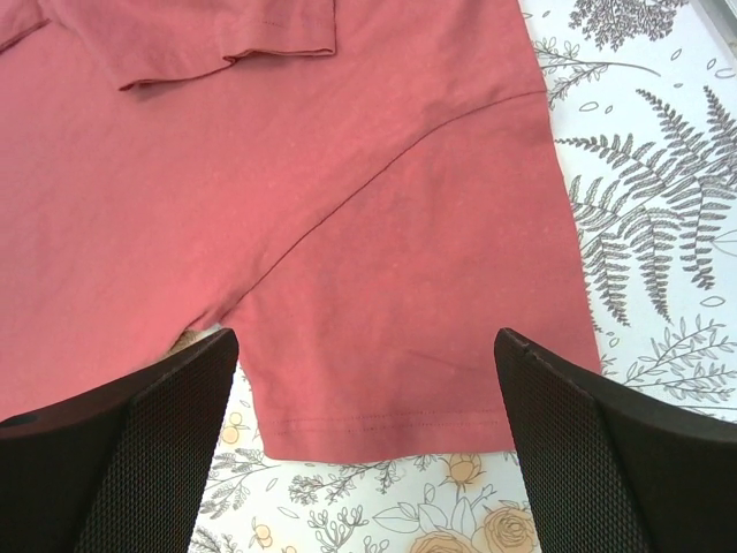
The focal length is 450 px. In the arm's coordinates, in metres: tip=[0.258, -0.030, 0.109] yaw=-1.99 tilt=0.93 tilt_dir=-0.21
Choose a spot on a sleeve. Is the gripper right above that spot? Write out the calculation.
Sleeve: pixel (366, 333)
Spot straight below the gripper: (416, 323)
Error right in the image ~ -0.028 m
Error up in the image ~ -0.006 m
Image right, in the arm's axes = (cos(yaw), sin(yaw)) = (cos(-1.99), sin(-1.99)) = (-0.407, -0.913)
Image up, in the arm's axes = (-sin(yaw), cos(yaw)) = (0.913, -0.407)
Move = error right * image right + error up * image up = -0.028 * (-0.407, -0.913) + (-0.006) * (0.913, -0.407) = (0.006, 0.028) m
New position = tip + move = (0.258, -0.030) + (0.006, 0.028) = (0.264, -0.002) m
Distance to move = sqrt(0.006**2 + 0.028**2) = 0.029 m
Lined up (within 0.02 m)? 0.029 >= 0.02, so no
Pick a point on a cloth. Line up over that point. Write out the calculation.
Cloth: pixel (347, 196)
Spot straight below the gripper: (416, 323)
Error right in the image ~ -0.039 m
Error up in the image ~ 0.070 m
Image right, in the arm's axes = (cos(yaw), sin(yaw)) = (cos(-1.99), sin(-1.99)) = (-0.407, -0.913)
Image up, in the arm's axes = (-sin(yaw), cos(yaw)) = (0.913, -0.407)
Move = error right * image right + error up * image up = -0.039 * (-0.407, -0.913) + 0.070 * (0.913, -0.407) = (0.080, 0.007) m
New position = tip + move = (0.258, -0.030) + (0.080, 0.007) = (0.338, -0.023) m
Distance to move = sqrt(0.080**2 + 0.007**2) = 0.080 m
Lined up already (within 0.02 m)? 0.080 >= 0.02, so no
